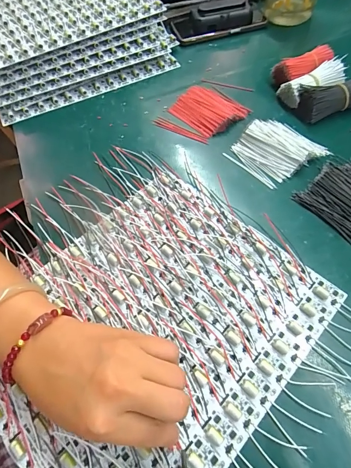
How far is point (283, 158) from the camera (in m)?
0.377
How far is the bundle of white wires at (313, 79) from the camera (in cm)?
42.6
